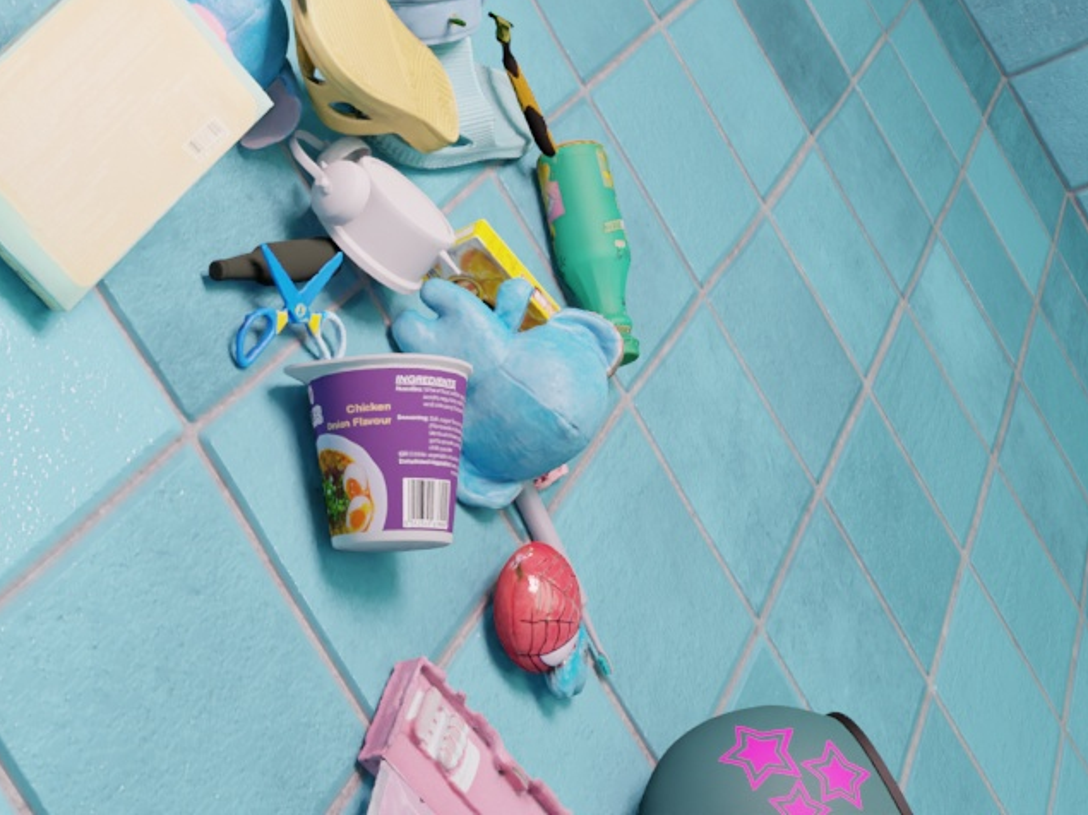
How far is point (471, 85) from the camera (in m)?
1.345
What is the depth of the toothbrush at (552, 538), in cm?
126.4
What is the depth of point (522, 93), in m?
1.411
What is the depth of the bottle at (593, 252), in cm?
144.6
